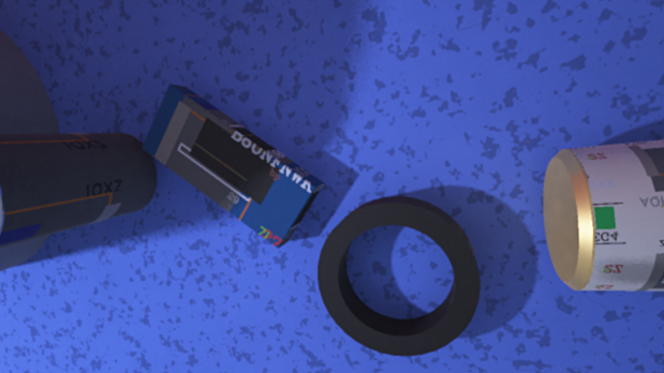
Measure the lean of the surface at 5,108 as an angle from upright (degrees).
1
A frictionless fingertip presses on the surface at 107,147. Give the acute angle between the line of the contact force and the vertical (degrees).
90
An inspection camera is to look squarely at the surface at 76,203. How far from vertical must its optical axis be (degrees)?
90
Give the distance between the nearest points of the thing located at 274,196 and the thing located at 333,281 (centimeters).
2.5
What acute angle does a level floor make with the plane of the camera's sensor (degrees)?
18
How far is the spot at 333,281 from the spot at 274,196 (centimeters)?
7.1
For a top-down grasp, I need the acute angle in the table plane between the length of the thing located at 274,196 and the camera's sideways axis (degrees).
32
